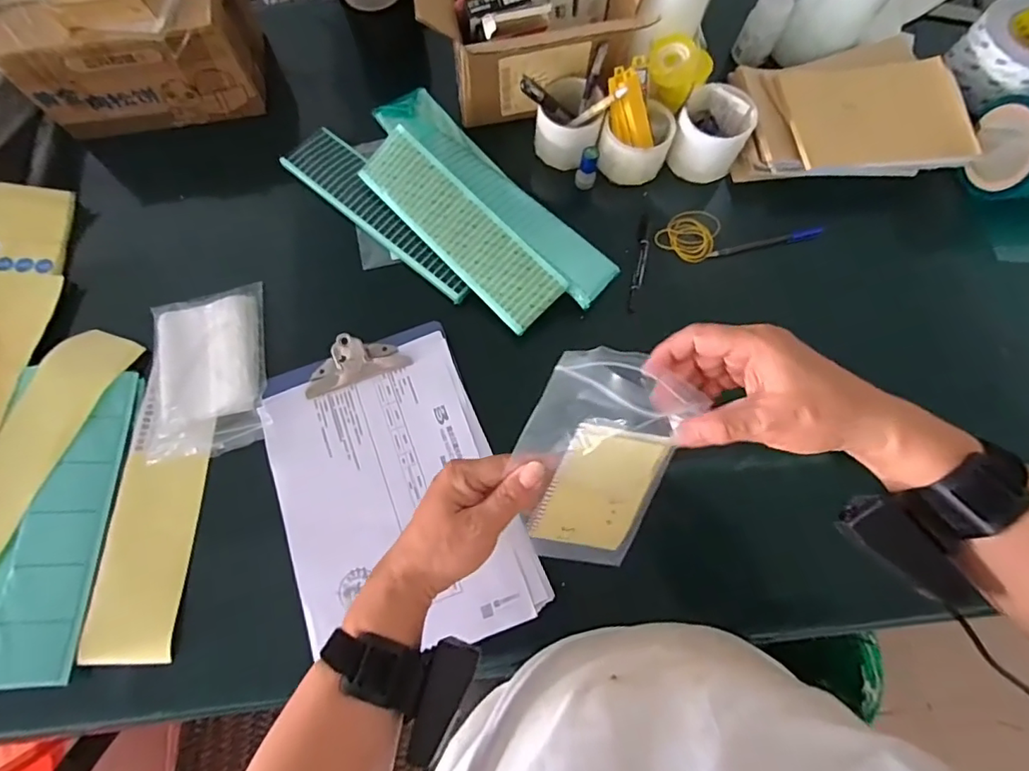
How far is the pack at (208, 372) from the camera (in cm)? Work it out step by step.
Edge pixels: (211, 295), (212, 456)
True size parallel to the image plane ≈ 18.0 cm
Size in pixels = √((212 - 211)² + (456 - 295)²) = 161 px
Focal length ≈ 530 px
Depth = focal length × true size / size in pixels = 530 × 18.0 / 161 = 59.3 cm
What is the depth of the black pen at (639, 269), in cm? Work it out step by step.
Edge pixels: (647, 212), (633, 311)
True size parallel to the image plane ≈ 12.2 cm
Size in pixels = √((647 - 633)² + (311 - 212)²) = 100 px
Depth = focal length × true size / size in pixels = 530 × 12.2 / 100 = 64.7 cm
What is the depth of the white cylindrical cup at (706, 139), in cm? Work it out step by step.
Edge pixels: (737, 87), (680, 178)
True size parallel to the image plane ≈ 13.5 cm
Size in pixels = √((737 - 680)² + (178 - 87)²) = 107 px
Depth = focal length × true size / size in pixels = 530 × 13.5 / 107 = 66.9 cm
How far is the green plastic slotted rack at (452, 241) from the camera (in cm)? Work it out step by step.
Edge pixels: (379, 147), (543, 312)
True size parallel to the image plane ≈ 27.4 cm
Size in pixels = √((543 - 379)² + (312 - 147)²) = 233 px
Depth = focal length × true size / size in pixels = 530 × 27.4 / 233 = 62.3 cm
